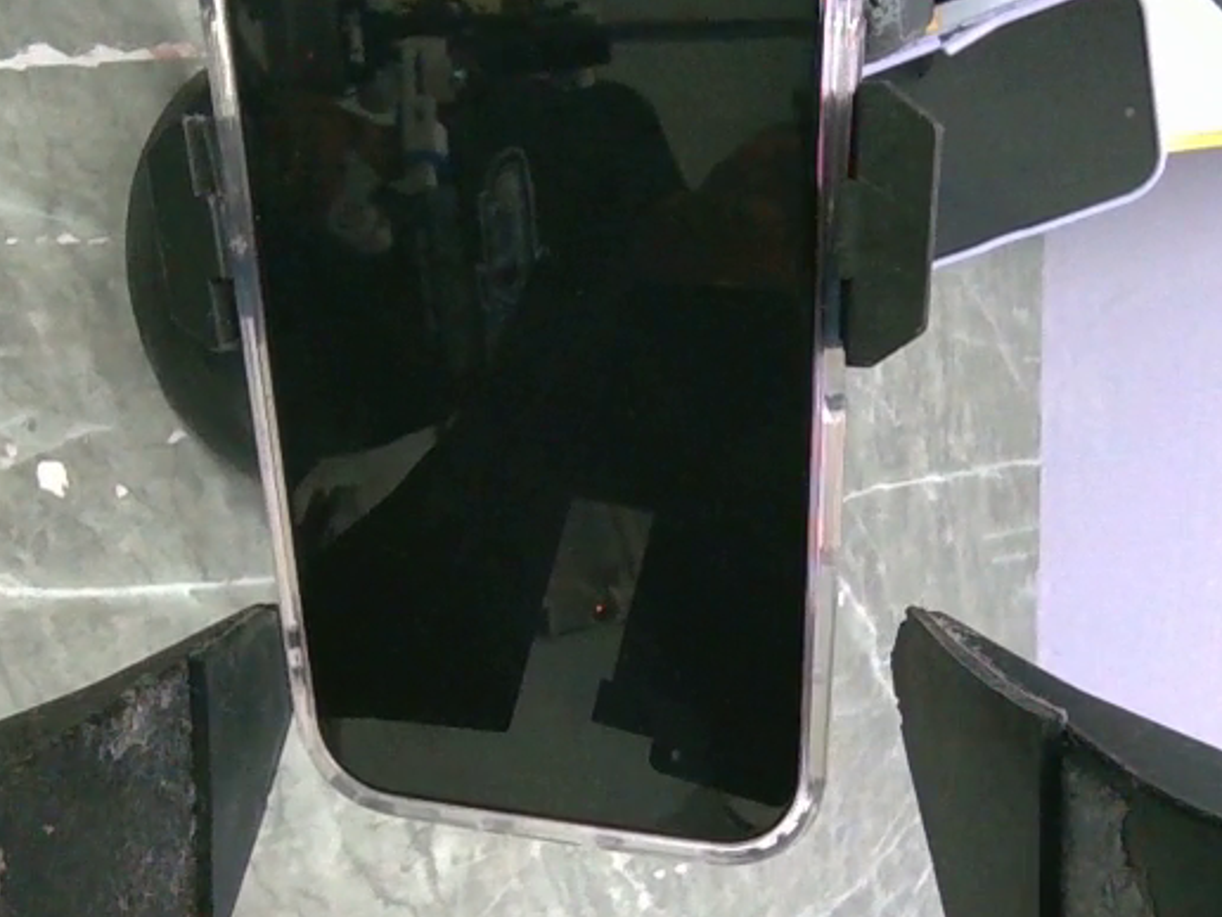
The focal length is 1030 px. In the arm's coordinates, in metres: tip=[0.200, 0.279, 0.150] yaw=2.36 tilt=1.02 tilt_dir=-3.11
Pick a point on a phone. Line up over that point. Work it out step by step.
Phone: pixel (536, 358)
Where the gripper would land: (594, 624)
Gap right in the picture ≈ -0.020 m
Gap up in the picture ≈ 0.040 m
Picture right, in the arm's axes = (cos(yaw), sin(yaw)) = (cos(2.36), sin(2.36)) = (-0.710, 0.704)
Picture up, in the arm's axes = (-sin(yaw), cos(yaw)) = (-0.704, -0.710)
Move = gap right · picture right + gap up · picture up = -0.020 · (-0.710, 0.704) + 0.040 · (-0.704, -0.710) = (-0.014, -0.042) m
Target = tip + move = (0.200, 0.279) + (-0.014, -0.042) = (0.186, 0.237) m
Length of the move = √((-0.014)² + (-0.042)²) = 0.044 m
Lined up before the move (within 0.02 m)? 0.044 ≥ 0.02, so no
